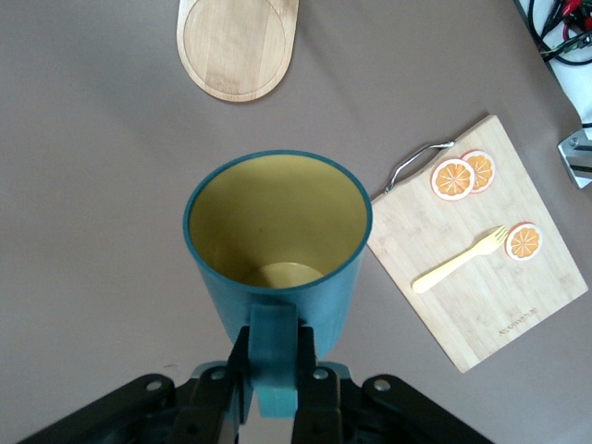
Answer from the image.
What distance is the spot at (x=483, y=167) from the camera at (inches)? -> 19.1 inches.
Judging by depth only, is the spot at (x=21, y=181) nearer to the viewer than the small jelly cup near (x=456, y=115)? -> Not in frame.
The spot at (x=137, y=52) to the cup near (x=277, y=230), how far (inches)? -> 13.8 inches.
